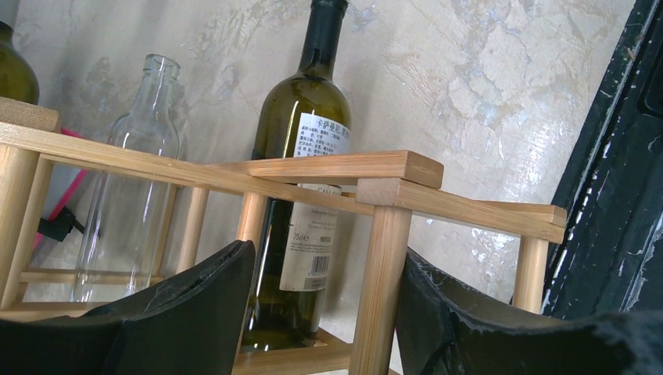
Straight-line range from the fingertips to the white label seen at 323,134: 0.111 m.
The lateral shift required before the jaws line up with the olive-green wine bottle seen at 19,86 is 0.213 m to the left.
